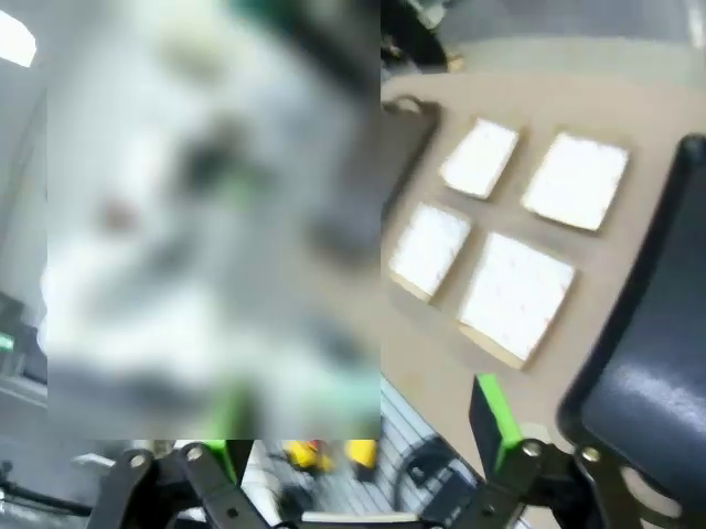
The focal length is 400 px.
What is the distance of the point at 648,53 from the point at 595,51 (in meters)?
0.314

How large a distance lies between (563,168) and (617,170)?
87 millimetres

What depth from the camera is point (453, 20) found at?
8.765 feet

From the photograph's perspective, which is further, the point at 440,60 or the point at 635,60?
the point at 440,60

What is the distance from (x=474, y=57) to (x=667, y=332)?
2519 mm

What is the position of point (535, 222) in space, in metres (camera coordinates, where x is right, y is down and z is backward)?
(0.255, -0.072, -0.520)

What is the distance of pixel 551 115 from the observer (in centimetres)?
55.2

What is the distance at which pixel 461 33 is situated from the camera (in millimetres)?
2517

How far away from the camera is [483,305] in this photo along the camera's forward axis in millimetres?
536

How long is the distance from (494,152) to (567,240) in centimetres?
22.7

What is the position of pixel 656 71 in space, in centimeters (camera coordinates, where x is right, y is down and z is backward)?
(133.7, -89.1, -123.1)

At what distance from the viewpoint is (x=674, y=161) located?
1.144 ft

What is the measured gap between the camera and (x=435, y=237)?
0.661m

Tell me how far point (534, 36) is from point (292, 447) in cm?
242.2

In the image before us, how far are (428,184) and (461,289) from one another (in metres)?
0.241

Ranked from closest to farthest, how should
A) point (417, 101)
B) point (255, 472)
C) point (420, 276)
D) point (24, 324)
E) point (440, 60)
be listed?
point (420, 276) < point (417, 101) < point (255, 472) < point (440, 60) < point (24, 324)

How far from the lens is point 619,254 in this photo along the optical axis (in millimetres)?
405

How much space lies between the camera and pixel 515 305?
1.646ft

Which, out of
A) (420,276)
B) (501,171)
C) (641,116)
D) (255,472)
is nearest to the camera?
(641,116)

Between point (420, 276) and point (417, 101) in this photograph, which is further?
point (417, 101)

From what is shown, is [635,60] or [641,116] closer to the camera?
[641,116]

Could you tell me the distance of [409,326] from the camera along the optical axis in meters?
0.645

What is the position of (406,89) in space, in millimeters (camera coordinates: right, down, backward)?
(134, -465, -937)
